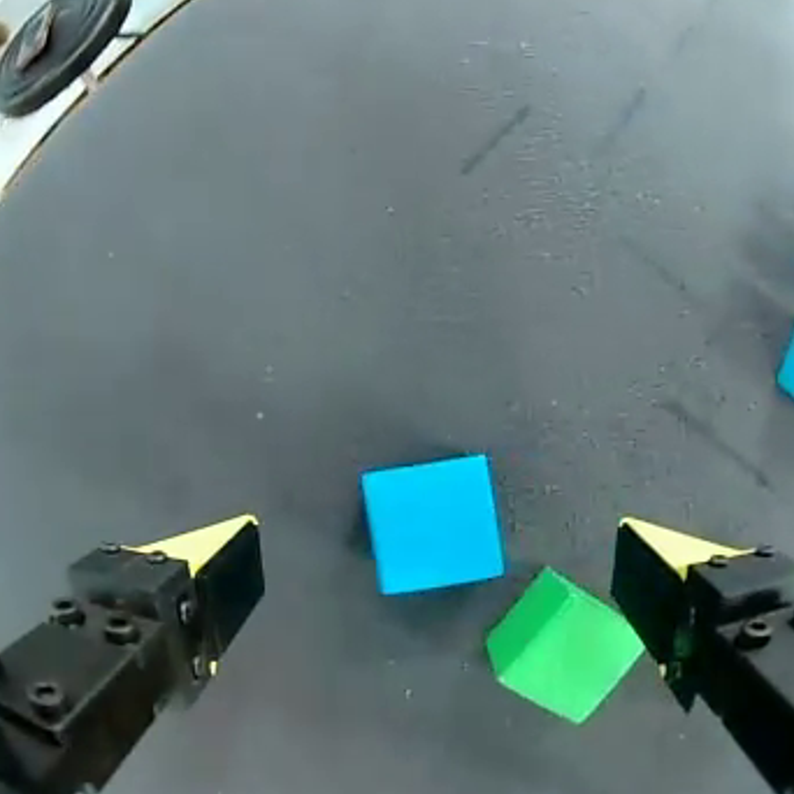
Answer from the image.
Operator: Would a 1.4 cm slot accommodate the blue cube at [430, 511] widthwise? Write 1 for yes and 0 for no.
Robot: 0
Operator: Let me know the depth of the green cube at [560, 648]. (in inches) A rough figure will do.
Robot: 4
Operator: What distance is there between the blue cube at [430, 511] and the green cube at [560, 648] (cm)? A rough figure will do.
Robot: 5
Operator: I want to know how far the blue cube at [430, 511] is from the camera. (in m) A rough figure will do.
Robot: 0.11
